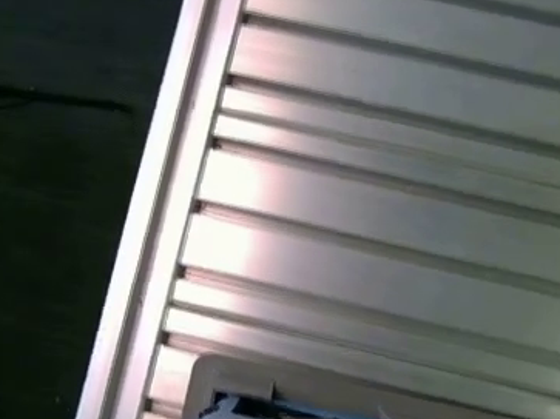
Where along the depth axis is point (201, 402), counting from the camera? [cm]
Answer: 31.7 cm
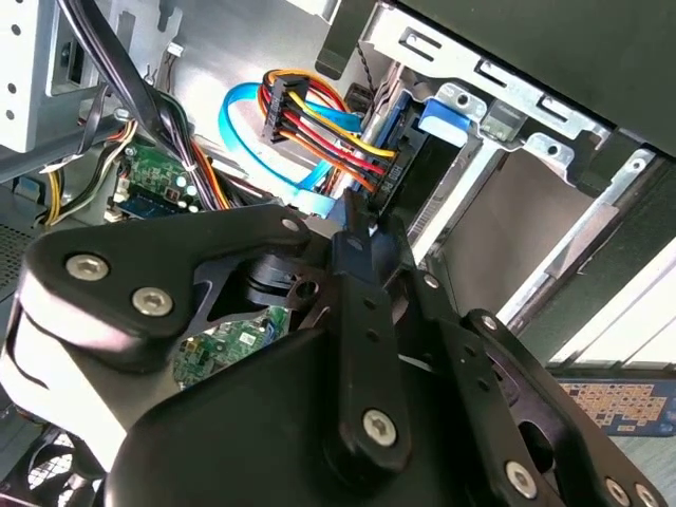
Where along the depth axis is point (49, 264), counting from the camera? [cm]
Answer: 6.7 cm
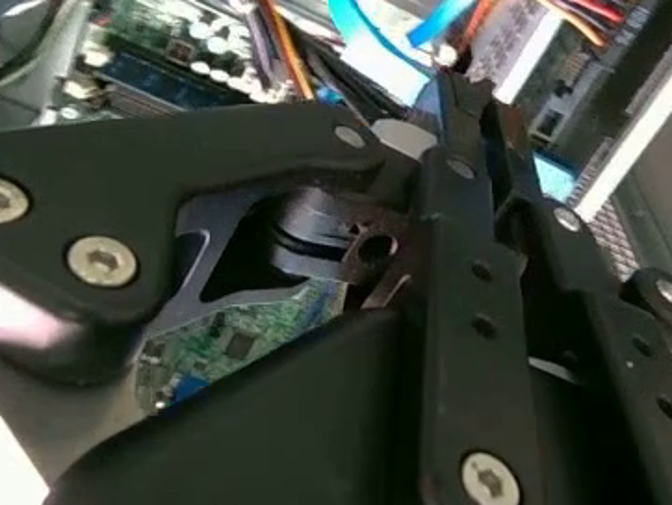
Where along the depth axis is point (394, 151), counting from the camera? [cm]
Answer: 12.6 cm
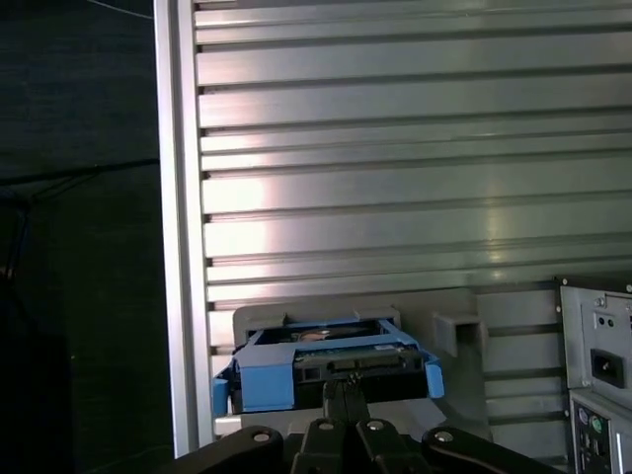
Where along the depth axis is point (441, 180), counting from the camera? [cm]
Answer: 35.1 cm
